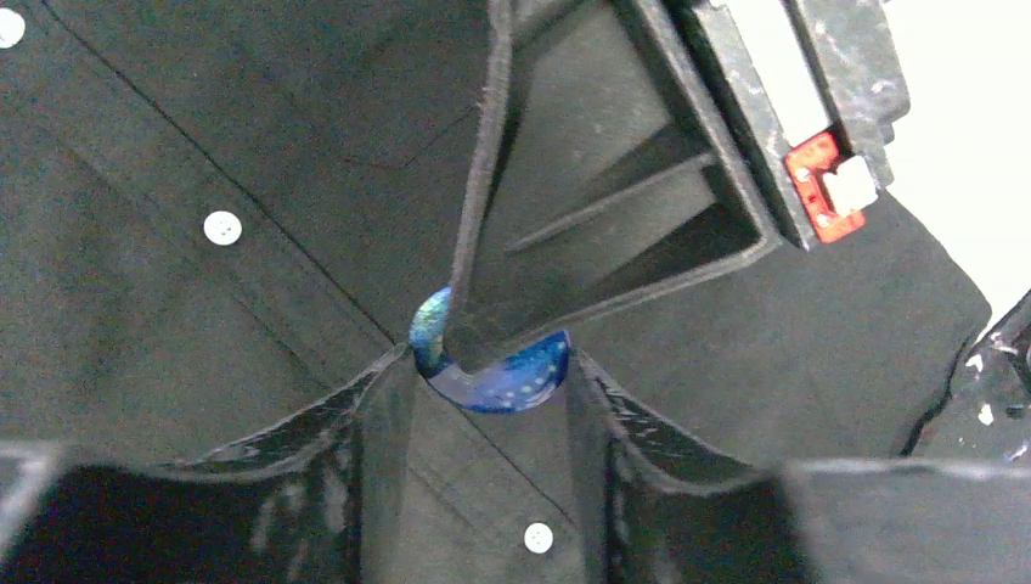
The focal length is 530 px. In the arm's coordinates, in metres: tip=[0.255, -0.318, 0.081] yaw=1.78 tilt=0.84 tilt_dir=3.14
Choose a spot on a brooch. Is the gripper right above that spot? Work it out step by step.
Brooch: at (511, 375)
Where the gripper would land: (464, 328)
Offset right in the image ≈ 0.003 m
Offset up in the image ≈ -0.004 m
Image right, in the arm's axes = (cos(yaw), sin(yaw)) = (cos(1.78), sin(1.78)) = (-0.208, 0.978)
Image up, in the arm's axes = (-sin(yaw), cos(yaw)) = (-0.978, -0.208)
Move = offset right × image right + offset up × image up = 0.003 × (-0.208, 0.978) + (-0.004) × (-0.978, -0.208) = (0.003, 0.004) m
Target = tip + move = (0.255, -0.318) + (0.003, 0.004) = (0.258, -0.314) m
Length of the move = √(0.003² + 0.004²) = 0.005 m
Lined up (within 0.02 m)? 0.005 < 0.02, so yes
